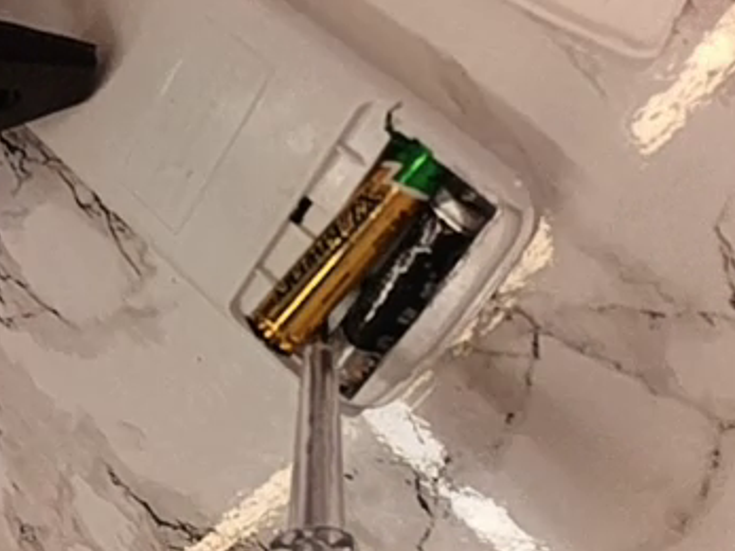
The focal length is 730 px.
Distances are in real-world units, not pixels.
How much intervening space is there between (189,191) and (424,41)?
0.052 metres

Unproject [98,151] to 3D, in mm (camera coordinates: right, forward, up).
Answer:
(-53, 137, 24)

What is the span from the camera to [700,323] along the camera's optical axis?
0.124 meters

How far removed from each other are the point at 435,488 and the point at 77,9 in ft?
0.396

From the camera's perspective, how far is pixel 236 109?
0.411 ft

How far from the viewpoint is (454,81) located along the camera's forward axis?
0.431 ft

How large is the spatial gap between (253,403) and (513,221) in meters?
0.070

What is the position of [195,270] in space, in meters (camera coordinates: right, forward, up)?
(-0.032, 0.135, 0.001)

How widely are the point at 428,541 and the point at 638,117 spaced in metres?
0.092

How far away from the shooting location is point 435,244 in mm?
121

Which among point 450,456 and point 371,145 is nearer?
point 371,145

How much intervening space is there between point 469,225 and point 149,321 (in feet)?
0.258

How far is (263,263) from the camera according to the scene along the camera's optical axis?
12.9cm

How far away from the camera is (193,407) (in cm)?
15.8

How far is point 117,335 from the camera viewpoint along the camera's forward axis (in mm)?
162

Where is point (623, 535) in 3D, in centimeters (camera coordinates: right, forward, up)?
(5.1, 13.2, -5.1)

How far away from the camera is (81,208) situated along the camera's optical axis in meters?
0.160

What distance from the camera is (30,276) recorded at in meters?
0.168
